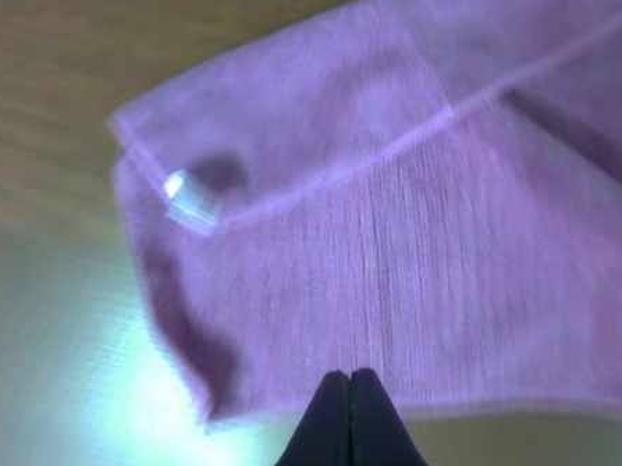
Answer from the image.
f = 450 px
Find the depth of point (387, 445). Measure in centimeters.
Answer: Roughly 6.1cm.
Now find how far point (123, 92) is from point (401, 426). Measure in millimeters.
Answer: Roughly 238mm.
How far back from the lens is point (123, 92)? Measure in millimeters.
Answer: Roughly 249mm.
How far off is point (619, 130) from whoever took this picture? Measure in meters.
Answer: Roughly 0.220m.
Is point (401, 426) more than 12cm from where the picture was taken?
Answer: No.
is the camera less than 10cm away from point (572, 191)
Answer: No.
